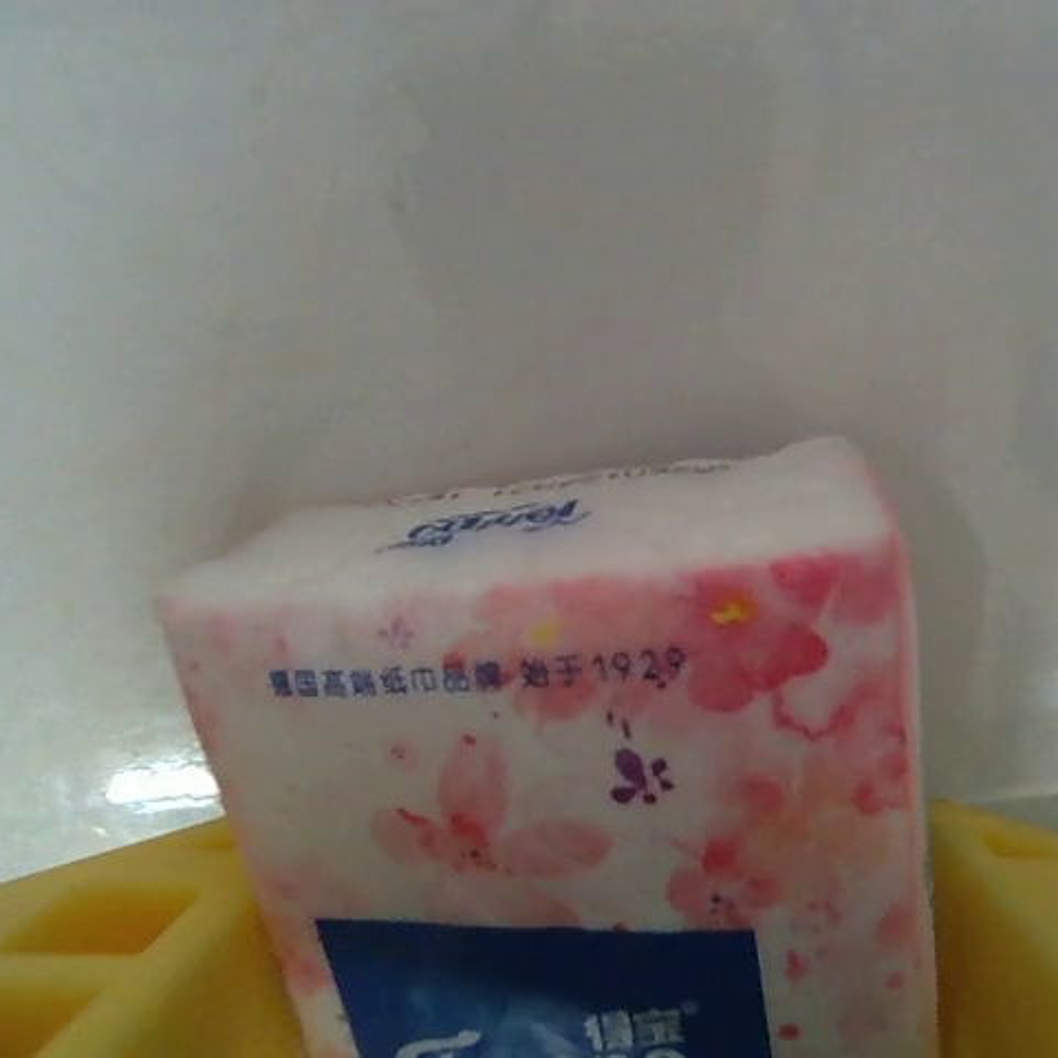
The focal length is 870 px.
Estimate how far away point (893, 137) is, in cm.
7.2
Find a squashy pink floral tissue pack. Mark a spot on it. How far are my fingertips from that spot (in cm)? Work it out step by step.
Where the fingertips would meet: pixel (625, 839), depth ≈ 9.4 cm
Squashy pink floral tissue pack: pixel (571, 728), depth ≈ 5.6 cm
Forward = object depth - fingertip depth = 5.6 - 9.4 = -3.8 cm
Right of the fingertips ≈ -0.4 cm
Down from the fingertips ≈ -2.1 cm
Distance = √(forward² + right² + down²) = √((-3.8)² + (-0.4)² + (-2.1)²) = 4.4 cm
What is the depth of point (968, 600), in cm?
8.9
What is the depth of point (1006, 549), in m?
0.087
